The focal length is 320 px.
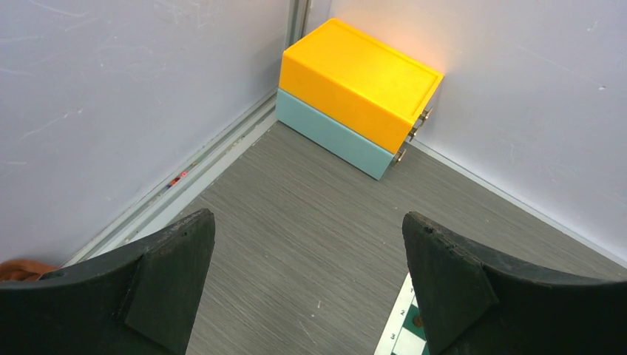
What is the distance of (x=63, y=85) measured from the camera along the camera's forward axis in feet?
1.04

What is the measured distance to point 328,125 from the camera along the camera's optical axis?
54.7 cm

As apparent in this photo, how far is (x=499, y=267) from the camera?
0.256 feet

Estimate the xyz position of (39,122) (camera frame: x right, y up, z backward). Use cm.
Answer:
(-27.6, 5.8, -31.9)

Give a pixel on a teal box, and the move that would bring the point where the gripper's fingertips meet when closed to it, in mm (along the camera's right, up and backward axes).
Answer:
(333,136), offset (38, 93, -409)

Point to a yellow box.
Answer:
(356, 74)

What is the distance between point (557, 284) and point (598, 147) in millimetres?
596

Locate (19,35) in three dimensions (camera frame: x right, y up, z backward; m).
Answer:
(-0.247, 0.122, -0.267)

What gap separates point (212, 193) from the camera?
19.92 inches

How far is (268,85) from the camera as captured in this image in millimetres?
692

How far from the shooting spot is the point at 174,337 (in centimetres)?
10.6

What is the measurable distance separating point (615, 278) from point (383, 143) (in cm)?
47.3

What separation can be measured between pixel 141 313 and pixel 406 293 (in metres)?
0.45

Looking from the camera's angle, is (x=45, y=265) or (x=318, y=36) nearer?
(x=45, y=265)

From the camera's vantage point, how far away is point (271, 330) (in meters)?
0.41

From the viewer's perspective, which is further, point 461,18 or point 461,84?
point 461,84

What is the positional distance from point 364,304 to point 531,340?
41.6cm

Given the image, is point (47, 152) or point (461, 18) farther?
point (461, 18)

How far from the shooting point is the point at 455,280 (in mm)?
94
